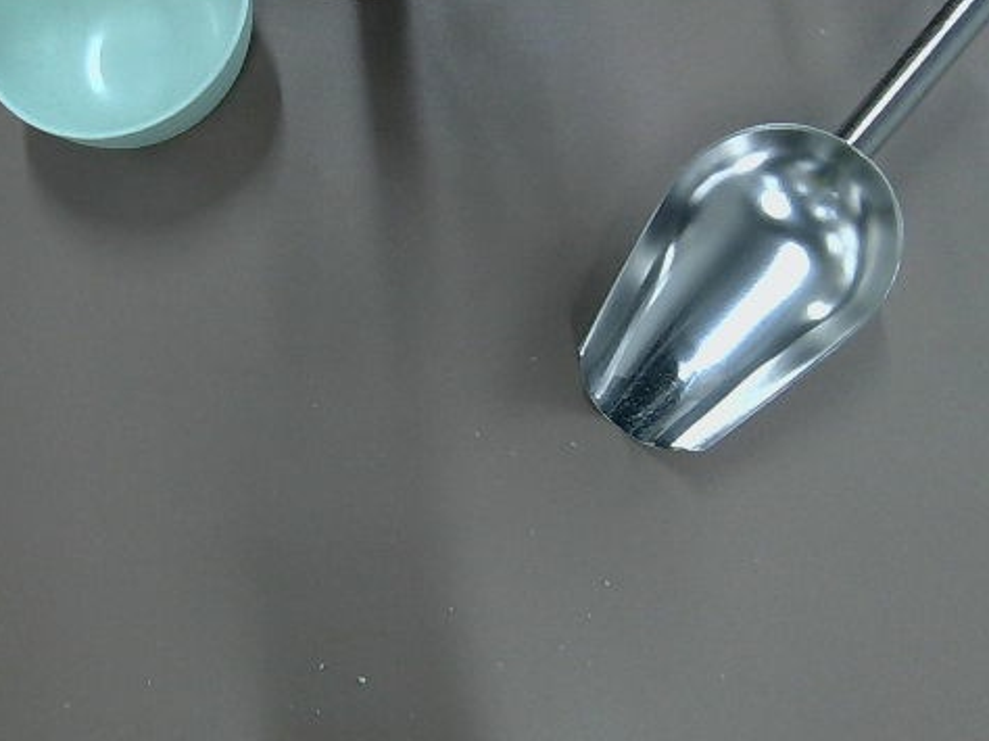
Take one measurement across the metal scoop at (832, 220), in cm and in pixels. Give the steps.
Actual span ≈ 8.7 cm
Edge pixels: (756, 127), (888, 289)
Span in the image = sqrt((888 - 756)^2 + (289 - 127)^2) = 209 px
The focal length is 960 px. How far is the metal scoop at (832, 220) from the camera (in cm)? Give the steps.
Depth = focal length * actual span / span in the image = 960 * 8.7 / 209 = 40.0 cm
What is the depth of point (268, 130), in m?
0.482
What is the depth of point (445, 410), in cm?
44.9
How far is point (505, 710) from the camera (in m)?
0.426
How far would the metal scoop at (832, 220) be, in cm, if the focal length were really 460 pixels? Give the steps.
Depth = focal length * actual span / span in the image = 460 * 8.7 / 209 = 19.1 cm
